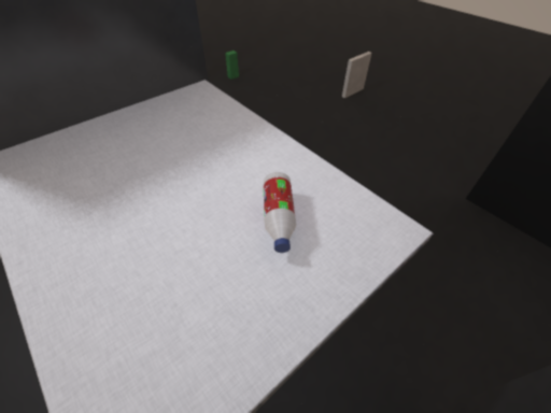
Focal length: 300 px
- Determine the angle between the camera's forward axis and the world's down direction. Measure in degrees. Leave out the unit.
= 42
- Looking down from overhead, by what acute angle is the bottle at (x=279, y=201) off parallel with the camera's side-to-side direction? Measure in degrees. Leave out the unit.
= 87
